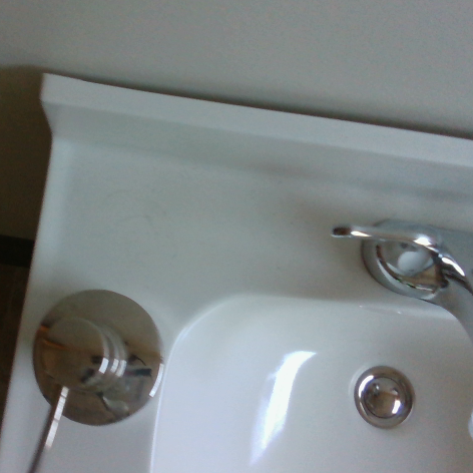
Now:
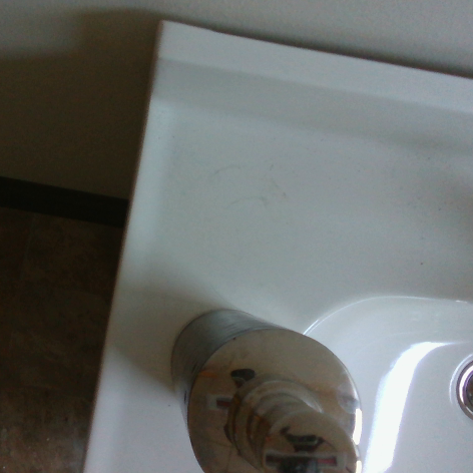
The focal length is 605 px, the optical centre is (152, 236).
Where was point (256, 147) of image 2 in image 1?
[140, 176]
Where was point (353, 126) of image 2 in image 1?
[214, 157]
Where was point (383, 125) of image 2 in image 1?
[236, 156]
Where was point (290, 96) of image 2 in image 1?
[158, 134]
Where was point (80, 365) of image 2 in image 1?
hidden
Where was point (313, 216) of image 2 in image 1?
[187, 230]
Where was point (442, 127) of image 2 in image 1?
[282, 156]
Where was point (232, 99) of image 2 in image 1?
[116, 137]
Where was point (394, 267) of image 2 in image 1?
[255, 270]
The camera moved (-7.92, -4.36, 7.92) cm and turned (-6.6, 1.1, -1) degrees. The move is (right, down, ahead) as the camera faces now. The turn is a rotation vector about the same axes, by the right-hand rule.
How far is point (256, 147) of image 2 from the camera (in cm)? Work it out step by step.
Match in image 1: (140, 176)
Lens distortion: small
With the camera's turn undone = (140, 176) rotated by (6.6, -1.1, 1) degrees = (130, 104)
Parallax in x = 130 - 256 = -126 px
Pixels from centre = 130 - 152 = -22 px
Depth = (focal length * move right - pixels from centre * move ahead) / parallax = (605 * (-7.92) - (-22) * 7.92) / (-126) = (-4791.6 - (-174.24)) / (-126) = -4617.36 / (-126) = 36.6 cm
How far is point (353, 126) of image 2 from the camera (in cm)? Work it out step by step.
Match in image 1: (214, 157)
Lens distortion: small
With the camera's turn undone = (214, 157) rotated by (6.6, -1.1, 1) degrees = (206, 86)
Parallax in x = 206 - 353 = -147 px
Pixels from centre = 206 - 152 = 54 px
Depth = (focal length * move right - pixels from centre * move ahead) / parallax = (605 * (-7.92) - 54 * 7.92) / (-147) = (-4791.6 - 427.68) / (-147) = -5219.28 / (-147) = 35.5 cm
